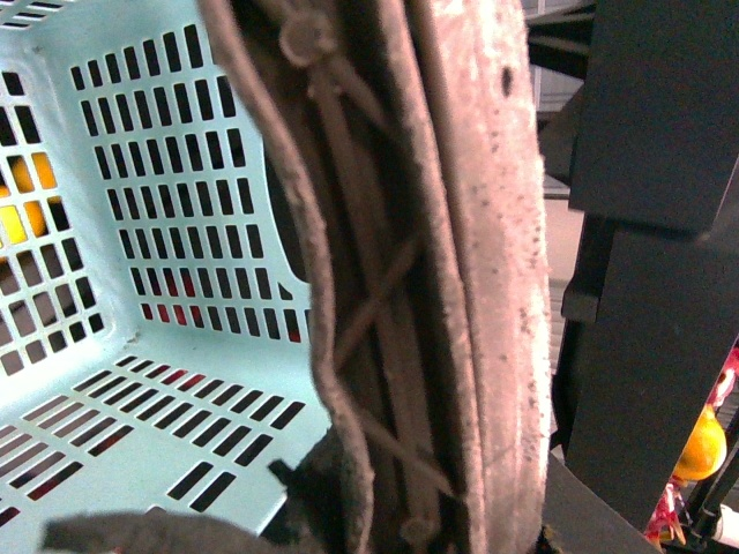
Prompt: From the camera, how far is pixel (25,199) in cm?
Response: 27.1 cm

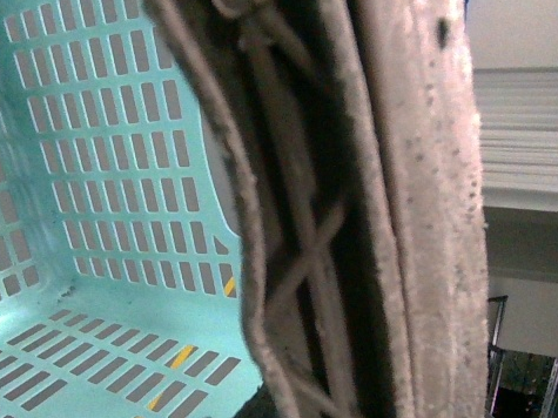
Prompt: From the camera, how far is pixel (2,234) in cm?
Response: 32.1 cm

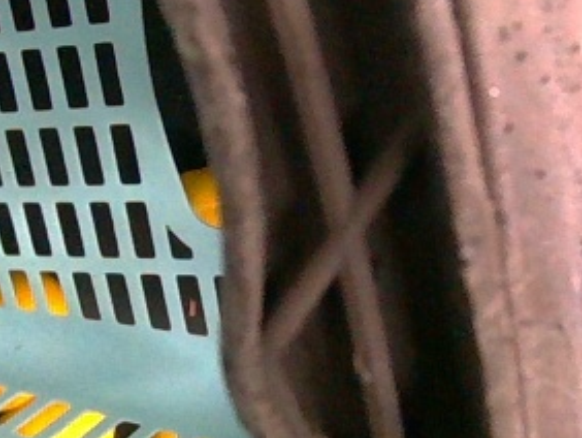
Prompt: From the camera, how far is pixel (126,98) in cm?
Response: 28.3 cm

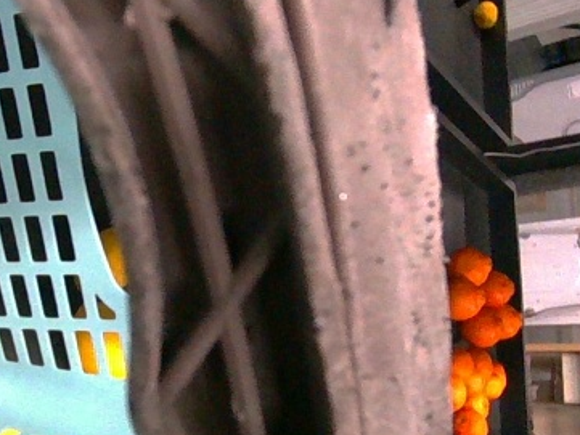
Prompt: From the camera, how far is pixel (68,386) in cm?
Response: 28.5 cm

